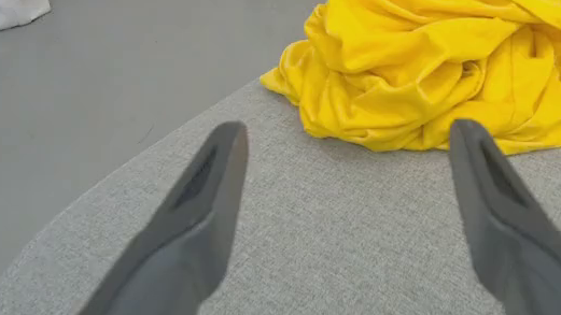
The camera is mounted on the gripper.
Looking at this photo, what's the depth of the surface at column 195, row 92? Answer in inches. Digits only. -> 40.5
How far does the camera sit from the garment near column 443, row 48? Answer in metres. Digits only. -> 0.275
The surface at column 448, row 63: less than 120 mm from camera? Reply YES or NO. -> NO
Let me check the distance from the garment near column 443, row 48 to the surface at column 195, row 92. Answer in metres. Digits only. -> 0.796
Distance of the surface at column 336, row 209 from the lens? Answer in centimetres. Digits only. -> 28.0
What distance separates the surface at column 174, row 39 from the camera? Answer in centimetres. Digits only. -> 117.8
